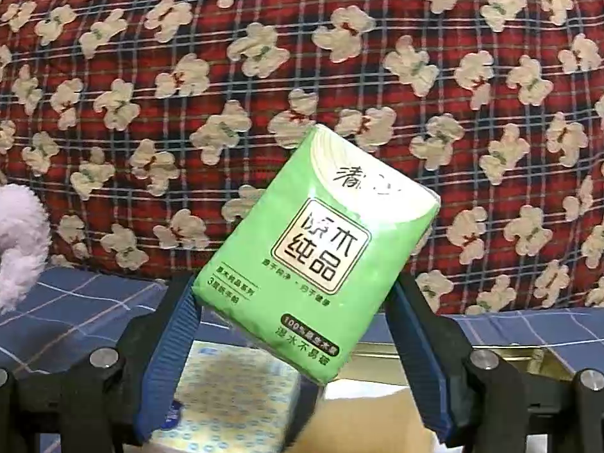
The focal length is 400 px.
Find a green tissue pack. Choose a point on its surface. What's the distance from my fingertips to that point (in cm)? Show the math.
Where the fingertips would meet: pixel (294, 287), depth ≈ 12.9 cm
Green tissue pack: pixel (306, 270), depth ≈ 10.6 cm
Ahead = object depth − fingertip depth = 10.6 − 12.9 = -2.3 cm
Right of the fingertips ≈ 0.3 cm
Down from the fingertips ≈ -1.1 cm
Straight-line distance = √(ahead² + right² + down²) = √((-2.3)² + 0.3² + (-1.1)²) = 2.6 cm
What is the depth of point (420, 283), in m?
0.505
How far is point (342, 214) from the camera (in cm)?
11.3
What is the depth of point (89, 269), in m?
0.548
